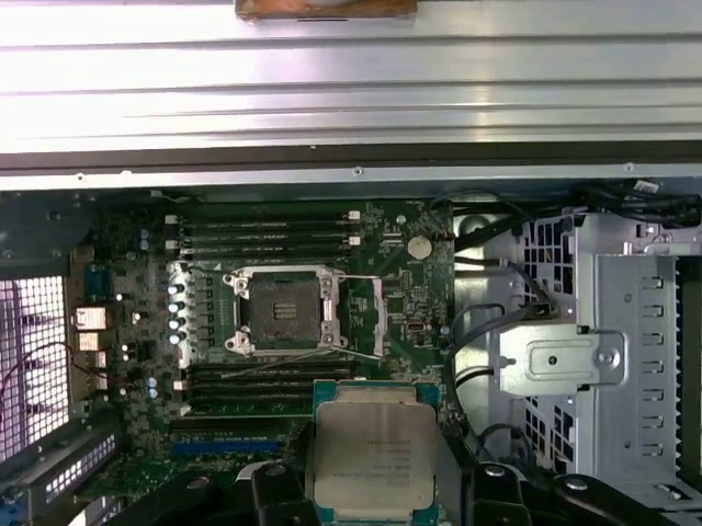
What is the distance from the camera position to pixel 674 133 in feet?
1.269

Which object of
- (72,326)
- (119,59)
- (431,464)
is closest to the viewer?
(431,464)

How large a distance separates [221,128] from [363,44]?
0.482ft

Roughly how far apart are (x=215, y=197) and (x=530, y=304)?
25.6 cm

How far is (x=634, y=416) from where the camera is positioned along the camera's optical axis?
0.954ft

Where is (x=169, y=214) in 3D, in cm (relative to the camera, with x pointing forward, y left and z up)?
(34.8, 14.5, 4.4)

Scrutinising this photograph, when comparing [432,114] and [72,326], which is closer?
[72,326]

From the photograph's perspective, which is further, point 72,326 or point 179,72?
point 179,72

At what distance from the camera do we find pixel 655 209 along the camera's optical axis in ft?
0.851

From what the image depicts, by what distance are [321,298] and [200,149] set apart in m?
0.180

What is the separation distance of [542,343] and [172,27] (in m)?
0.397

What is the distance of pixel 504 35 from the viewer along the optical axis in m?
0.385

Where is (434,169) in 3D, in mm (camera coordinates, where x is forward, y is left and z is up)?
(216, -42, 50)

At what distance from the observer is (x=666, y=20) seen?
0.383m

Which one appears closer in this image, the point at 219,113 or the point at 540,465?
the point at 540,465

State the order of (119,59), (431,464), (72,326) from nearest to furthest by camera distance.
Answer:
(431,464)
(72,326)
(119,59)

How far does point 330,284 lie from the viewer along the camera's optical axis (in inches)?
14.17

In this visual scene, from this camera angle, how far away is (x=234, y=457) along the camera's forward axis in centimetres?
35.4

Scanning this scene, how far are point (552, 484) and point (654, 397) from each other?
0.795ft

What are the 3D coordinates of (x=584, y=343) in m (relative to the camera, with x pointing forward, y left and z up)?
(0.289, -0.157, -0.050)

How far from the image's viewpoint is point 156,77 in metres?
0.380

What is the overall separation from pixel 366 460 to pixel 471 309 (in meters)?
0.250

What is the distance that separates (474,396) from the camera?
1.265 feet
